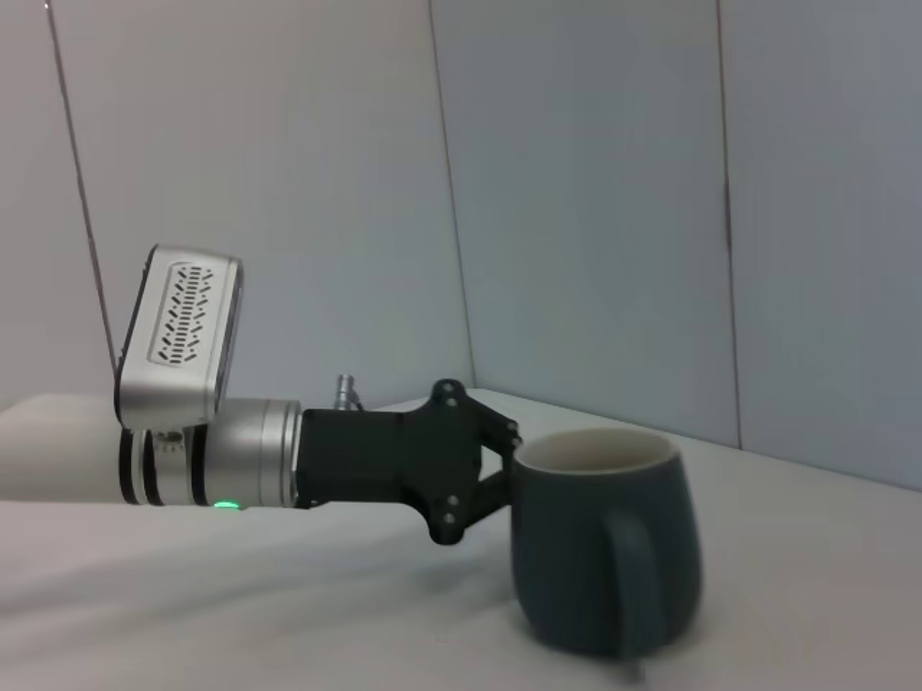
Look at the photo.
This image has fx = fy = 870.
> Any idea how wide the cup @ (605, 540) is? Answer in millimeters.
88 mm
